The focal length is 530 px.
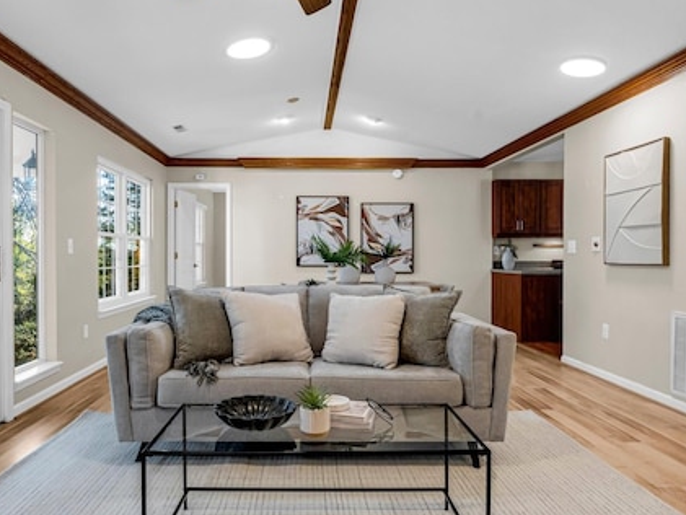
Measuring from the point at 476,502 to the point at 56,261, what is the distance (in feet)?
11.0

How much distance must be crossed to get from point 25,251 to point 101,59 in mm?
1514

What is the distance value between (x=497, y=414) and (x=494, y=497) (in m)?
0.50

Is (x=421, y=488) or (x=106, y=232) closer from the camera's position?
(x=421, y=488)

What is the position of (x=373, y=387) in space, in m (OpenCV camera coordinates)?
(0.15, 0.65, 2.67)

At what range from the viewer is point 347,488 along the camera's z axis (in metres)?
2.26

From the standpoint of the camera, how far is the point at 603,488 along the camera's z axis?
238 centimetres

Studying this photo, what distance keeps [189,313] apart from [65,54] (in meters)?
2.07

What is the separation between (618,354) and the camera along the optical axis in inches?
170

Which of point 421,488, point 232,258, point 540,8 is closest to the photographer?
point 421,488

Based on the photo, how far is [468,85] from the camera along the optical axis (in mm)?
4759

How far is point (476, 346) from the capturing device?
8.73ft

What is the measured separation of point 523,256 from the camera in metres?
7.40

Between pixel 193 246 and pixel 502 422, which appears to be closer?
pixel 502 422

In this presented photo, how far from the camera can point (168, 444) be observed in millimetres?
2668

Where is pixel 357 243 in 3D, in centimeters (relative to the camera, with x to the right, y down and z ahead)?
(19, -18, 724)

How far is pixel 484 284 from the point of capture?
7341 mm

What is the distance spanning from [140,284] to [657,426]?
534cm

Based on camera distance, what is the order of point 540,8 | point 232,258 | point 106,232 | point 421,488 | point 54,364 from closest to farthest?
point 421,488 < point 540,8 < point 54,364 < point 106,232 < point 232,258

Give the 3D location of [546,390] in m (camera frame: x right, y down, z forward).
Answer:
(1.57, 1.03, 4.15)

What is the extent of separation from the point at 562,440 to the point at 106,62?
391cm

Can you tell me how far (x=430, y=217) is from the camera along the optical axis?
7307 mm
